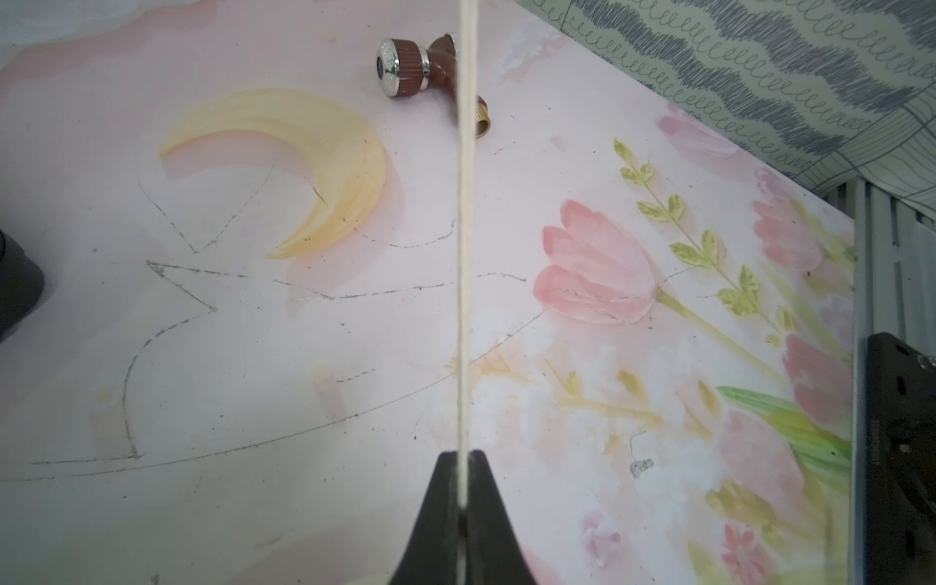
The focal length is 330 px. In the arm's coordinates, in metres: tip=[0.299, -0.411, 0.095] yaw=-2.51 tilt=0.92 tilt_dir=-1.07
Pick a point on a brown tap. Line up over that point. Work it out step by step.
Brown tap: pixel (430, 65)
Going straight down, the gripper lands at: (434, 461)
Error right in the picture ≈ -0.014 m
Error up in the picture ≈ 0.283 m
Picture right, in the arm's axes = (cos(yaw), sin(yaw)) = (cos(-2.51), sin(-2.51)) = (-0.807, -0.590)
Picture up, in the arm's axes = (-sin(yaw), cos(yaw)) = (0.590, -0.807)
Move = error right × picture right + error up × picture up = -0.014 × (-0.807, -0.590) + 0.283 × (0.590, -0.807) = (0.178, -0.220) m
Target = tip + move = (0.299, -0.411) + (0.178, -0.220) = (0.477, -0.631) m
Distance to move = √(0.178² + (-0.220)²) = 0.283 m
Lined up already (within 0.02 m)? 0.283 ≥ 0.02, so no
